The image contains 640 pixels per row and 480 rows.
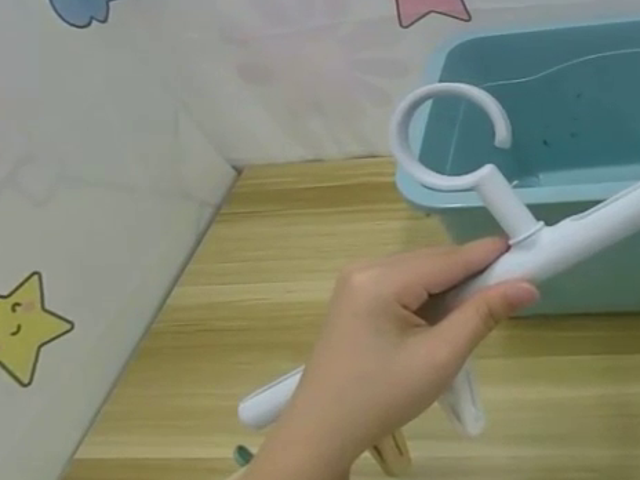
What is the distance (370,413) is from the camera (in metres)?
0.291

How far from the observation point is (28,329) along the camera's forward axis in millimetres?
582

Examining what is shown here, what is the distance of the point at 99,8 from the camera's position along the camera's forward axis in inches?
25.71

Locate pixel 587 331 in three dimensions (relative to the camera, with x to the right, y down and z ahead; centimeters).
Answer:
(19.6, 8.0, 48.9)

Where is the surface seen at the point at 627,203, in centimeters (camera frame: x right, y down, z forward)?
(12.9, -1.5, 27.0)

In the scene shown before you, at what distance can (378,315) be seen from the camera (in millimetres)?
286

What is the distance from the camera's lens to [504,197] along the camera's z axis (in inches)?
11.71

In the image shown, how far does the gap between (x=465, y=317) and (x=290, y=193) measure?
477 millimetres

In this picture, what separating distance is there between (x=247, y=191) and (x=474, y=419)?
0.489 metres

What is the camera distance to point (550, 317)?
505 millimetres

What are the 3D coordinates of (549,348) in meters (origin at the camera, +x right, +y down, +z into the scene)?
(0.168, 0.094, 0.498)

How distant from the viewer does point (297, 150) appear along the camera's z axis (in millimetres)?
769

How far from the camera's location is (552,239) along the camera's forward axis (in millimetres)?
292

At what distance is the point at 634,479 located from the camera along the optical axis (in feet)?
1.352
